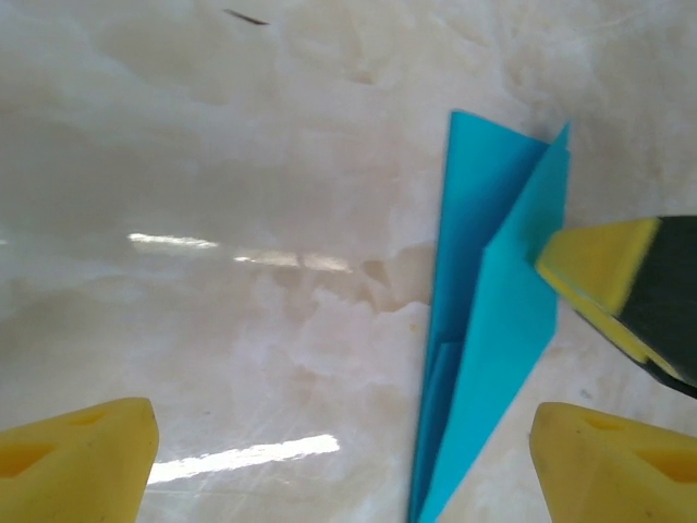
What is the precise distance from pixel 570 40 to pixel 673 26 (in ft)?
0.39

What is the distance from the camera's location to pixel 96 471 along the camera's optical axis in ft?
0.24

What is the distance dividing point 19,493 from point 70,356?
0.06 meters

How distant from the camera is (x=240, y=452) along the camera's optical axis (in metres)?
0.14

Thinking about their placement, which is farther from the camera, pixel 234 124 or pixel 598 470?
pixel 234 124

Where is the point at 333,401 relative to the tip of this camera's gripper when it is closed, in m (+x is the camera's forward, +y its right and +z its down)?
(0.066, -0.004, 0.017)

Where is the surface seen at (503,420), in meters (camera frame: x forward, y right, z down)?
(0.215, 0.082, 0.078)

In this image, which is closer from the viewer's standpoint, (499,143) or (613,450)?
(613,450)

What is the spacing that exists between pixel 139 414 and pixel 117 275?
46mm

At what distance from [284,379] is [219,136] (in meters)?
0.08

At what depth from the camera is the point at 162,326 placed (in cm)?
12.5

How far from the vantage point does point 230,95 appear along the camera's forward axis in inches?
5.08

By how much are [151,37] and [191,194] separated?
1.70 inches

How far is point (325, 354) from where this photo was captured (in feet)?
0.51

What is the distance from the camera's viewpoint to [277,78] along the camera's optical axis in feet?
0.45

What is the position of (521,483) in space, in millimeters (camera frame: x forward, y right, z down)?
(228, 97, 117)

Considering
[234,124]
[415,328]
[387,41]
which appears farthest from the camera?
[415,328]

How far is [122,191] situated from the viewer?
116 mm

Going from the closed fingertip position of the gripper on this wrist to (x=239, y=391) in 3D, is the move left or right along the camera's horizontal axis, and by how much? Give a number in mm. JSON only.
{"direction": "left", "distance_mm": 34}

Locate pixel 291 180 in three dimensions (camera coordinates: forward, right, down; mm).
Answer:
(142, -17, -28)

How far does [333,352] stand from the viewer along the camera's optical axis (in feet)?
0.52

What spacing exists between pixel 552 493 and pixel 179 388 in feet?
0.34

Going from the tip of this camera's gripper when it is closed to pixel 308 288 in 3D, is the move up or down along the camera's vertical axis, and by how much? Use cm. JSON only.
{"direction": "up", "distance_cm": 2.6}

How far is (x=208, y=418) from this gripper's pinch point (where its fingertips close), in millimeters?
61

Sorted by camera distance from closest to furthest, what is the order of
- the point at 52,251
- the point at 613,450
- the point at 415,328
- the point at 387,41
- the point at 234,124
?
the point at 613,450
the point at 52,251
the point at 234,124
the point at 387,41
the point at 415,328

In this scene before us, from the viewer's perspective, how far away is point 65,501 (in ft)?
0.21

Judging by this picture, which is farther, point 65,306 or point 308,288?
point 308,288
